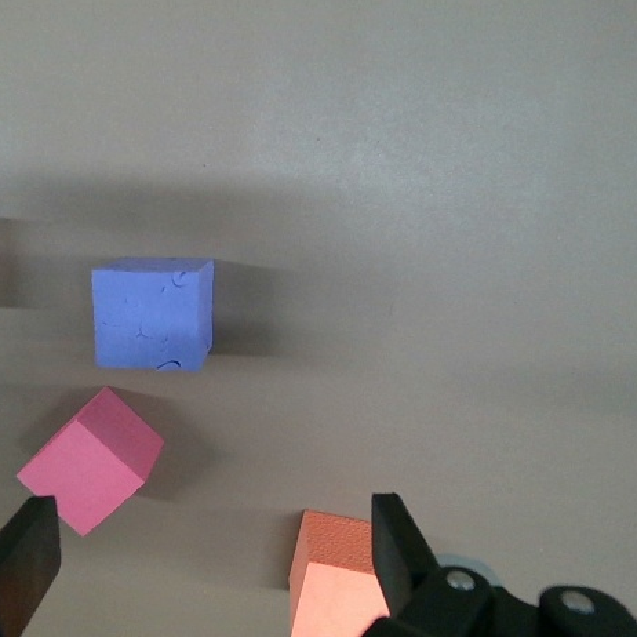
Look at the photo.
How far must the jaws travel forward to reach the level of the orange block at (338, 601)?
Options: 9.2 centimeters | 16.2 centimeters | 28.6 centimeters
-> 16.2 centimeters
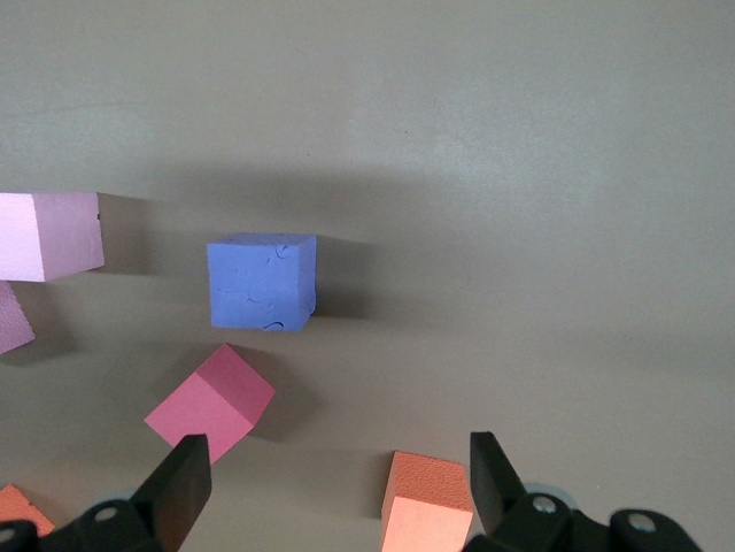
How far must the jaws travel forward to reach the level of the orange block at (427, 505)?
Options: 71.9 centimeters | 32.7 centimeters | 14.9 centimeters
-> 14.9 centimeters
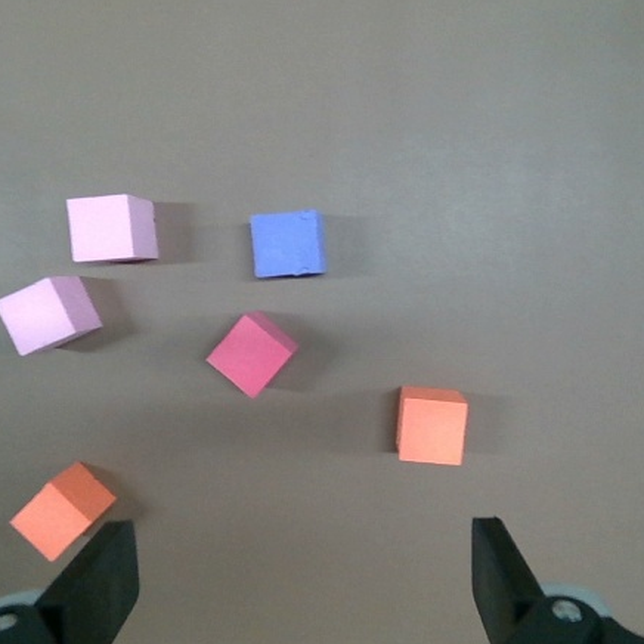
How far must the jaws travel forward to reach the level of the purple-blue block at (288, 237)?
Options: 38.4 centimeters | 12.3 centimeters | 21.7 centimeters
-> 38.4 centimeters
